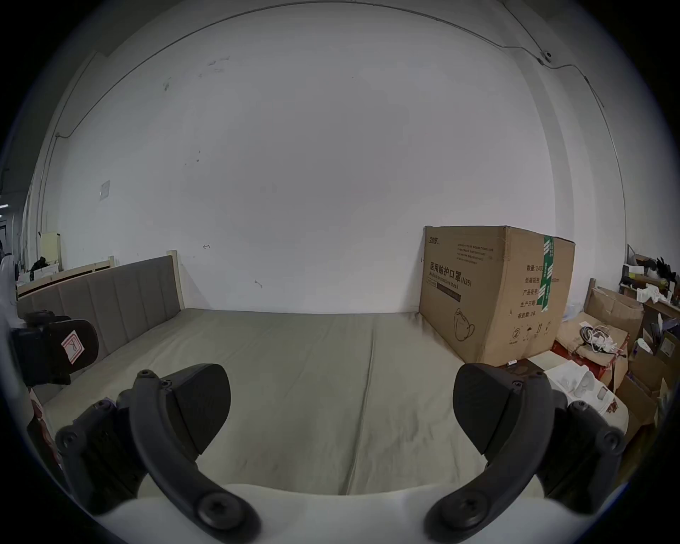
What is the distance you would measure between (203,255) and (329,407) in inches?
42.33

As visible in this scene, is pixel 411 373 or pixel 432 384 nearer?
pixel 432 384

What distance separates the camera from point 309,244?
1.033m

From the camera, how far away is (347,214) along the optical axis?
100.9 cm

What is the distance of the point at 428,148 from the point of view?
36.58 inches

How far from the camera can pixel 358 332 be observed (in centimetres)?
88.7

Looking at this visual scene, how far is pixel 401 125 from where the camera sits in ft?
2.960

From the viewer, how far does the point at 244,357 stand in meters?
0.643

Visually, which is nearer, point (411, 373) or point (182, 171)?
point (411, 373)

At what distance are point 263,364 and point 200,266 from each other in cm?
79.8

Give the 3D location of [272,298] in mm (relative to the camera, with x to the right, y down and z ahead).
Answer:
(-376, 148, 1084)

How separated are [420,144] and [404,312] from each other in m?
0.971

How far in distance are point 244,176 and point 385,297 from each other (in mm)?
1035

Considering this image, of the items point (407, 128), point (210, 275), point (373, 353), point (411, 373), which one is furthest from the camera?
point (210, 275)

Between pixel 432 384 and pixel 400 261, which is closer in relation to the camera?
pixel 432 384

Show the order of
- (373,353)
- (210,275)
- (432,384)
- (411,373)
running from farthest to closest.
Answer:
(210,275) > (373,353) > (411,373) > (432,384)

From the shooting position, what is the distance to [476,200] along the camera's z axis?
3.205 ft

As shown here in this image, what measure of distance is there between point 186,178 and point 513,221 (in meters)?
2.140

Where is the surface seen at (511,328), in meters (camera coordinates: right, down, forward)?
(0.587, 0.193, 0.504)

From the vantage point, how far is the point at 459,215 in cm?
100.0

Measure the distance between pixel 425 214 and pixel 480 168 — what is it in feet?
1.700

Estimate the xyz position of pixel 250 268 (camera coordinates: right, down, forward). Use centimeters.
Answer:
(-49.8, -2.2, 104.8)

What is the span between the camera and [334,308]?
1.102 meters
